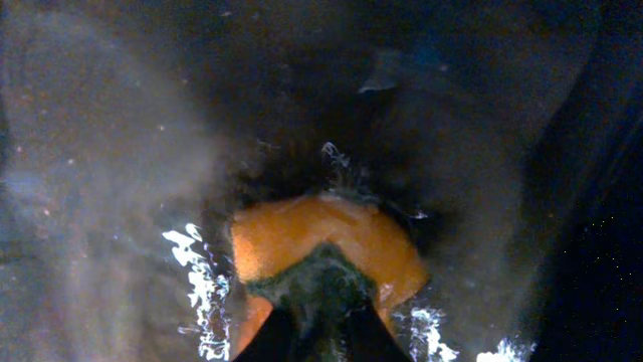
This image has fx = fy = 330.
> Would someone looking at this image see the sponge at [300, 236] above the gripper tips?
Yes.
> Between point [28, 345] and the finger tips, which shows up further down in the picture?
Point [28, 345] is further down in the picture.
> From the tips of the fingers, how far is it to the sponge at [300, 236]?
Estimated at 1.1 inches.
